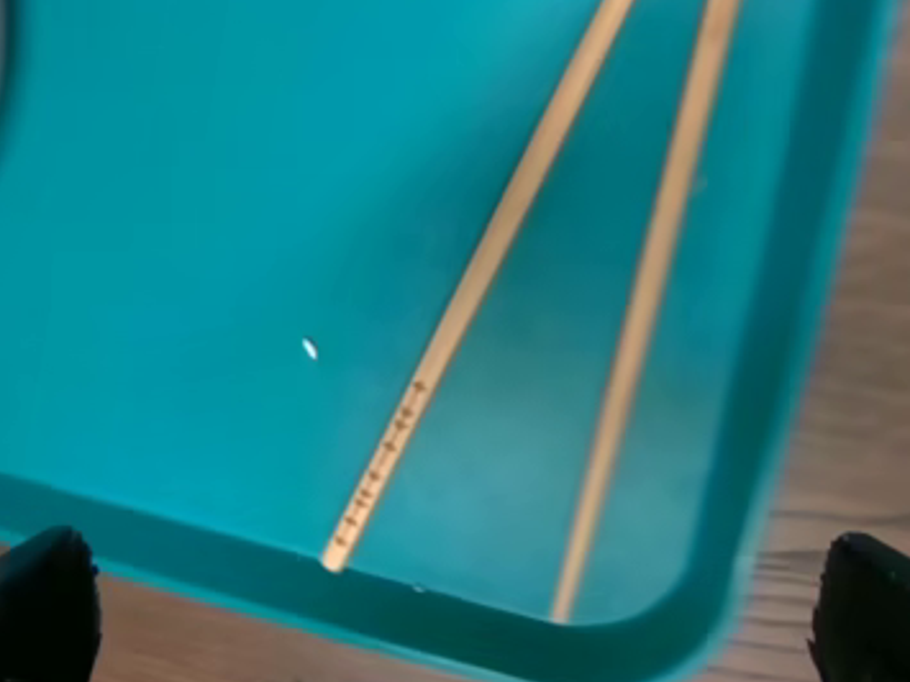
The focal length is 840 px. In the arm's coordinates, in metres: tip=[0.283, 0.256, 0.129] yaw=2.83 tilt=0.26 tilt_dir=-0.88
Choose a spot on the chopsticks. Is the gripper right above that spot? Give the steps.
Chopsticks: pixel (534, 162)
Where the gripper would land: (569, 265)
Offset right in the picture ≈ -0.010 m
Offset up in the picture ≈ 0.026 m
Picture right, in the arm's axes = (cos(yaw), sin(yaw)) = (cos(2.83), sin(2.83)) = (-0.952, 0.307)
Picture up, in the arm's axes = (-sin(yaw), cos(yaw)) = (-0.307, -0.952)
Move = offset right × picture right + offset up × picture up = -0.010 × (-0.952, 0.307) + 0.026 × (-0.307, -0.952) = (0.002, -0.028) m
Target = tip + move = (0.283, 0.256) + (0.002, -0.028) = (0.285, 0.228) m
Distance to move = √(0.002² + (-0.028)²) = 0.028 m
Lined up (within 0.02 m)? 0.028 ≥ 0.02, so no
